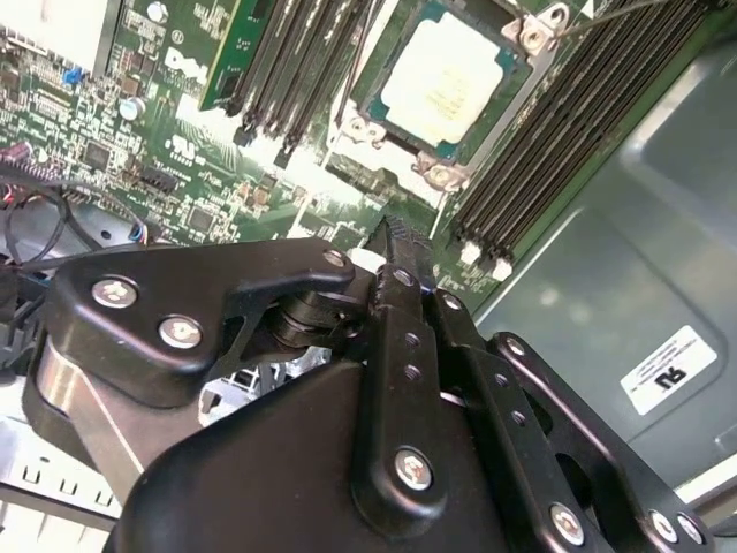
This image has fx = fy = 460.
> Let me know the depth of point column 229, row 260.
0.092 m.
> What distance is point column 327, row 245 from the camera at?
0.118 m.
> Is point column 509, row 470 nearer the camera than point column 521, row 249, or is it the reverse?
Point column 509, row 470.
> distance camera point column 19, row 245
0.254 m.
